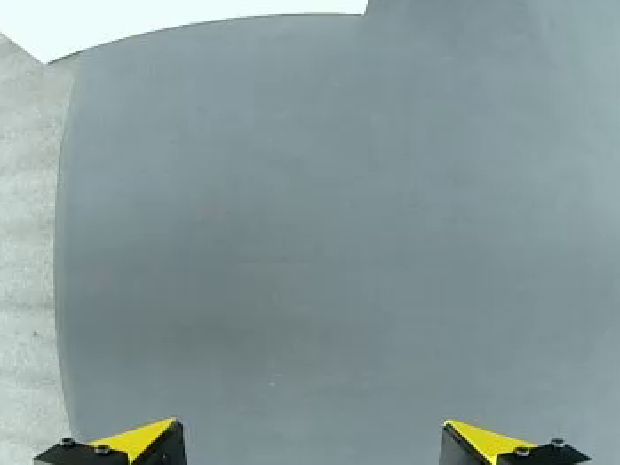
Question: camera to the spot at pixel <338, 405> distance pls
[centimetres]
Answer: Roughly 29.5 centimetres from the viewpoint.

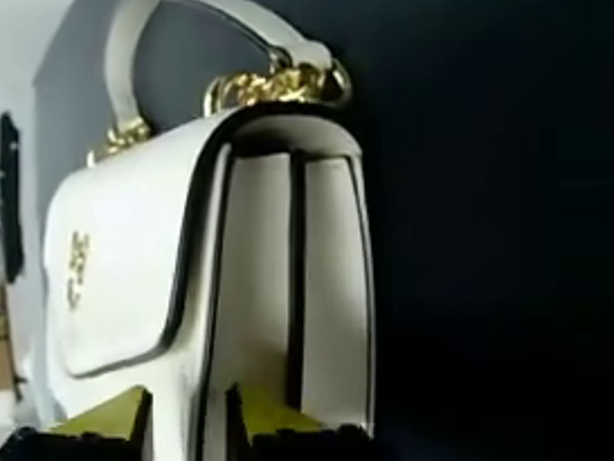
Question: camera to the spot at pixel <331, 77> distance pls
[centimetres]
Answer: Roughly 13.3 centimetres from the viewpoint.

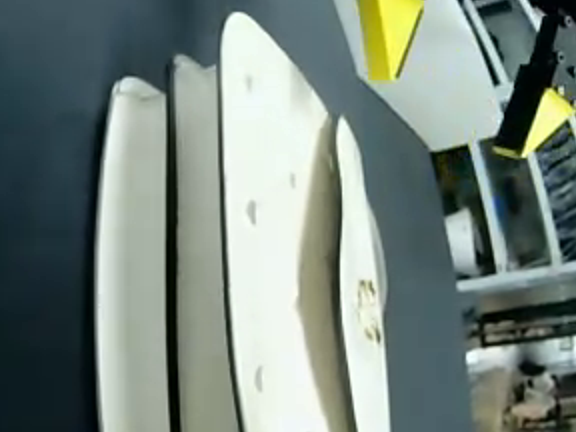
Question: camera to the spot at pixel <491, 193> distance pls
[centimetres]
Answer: Roughly 252.0 centimetres from the viewpoint.

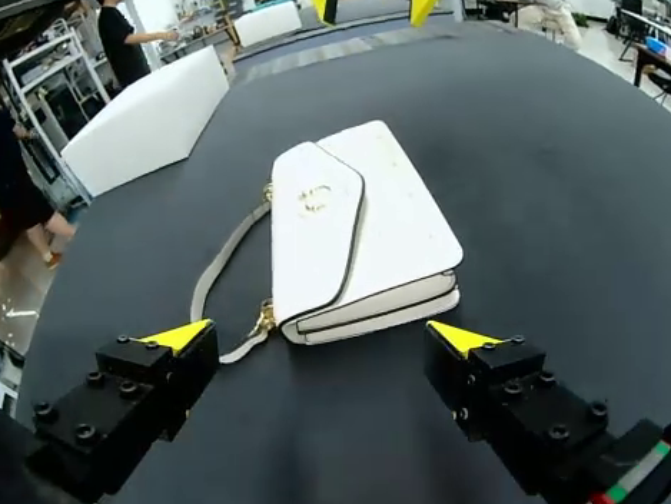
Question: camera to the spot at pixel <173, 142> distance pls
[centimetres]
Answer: Roughly 47.8 centimetres from the viewpoint.

